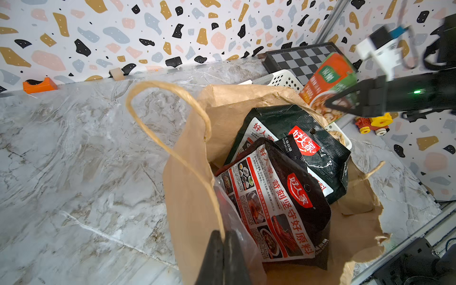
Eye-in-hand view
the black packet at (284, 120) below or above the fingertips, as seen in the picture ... Above.
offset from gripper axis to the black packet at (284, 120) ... Right 0.09 metres, up 0.01 metres.
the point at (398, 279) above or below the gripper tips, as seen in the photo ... Below.
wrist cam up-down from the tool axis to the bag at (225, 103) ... Up 0.05 metres.
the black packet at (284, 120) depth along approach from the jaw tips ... 0.17 metres.
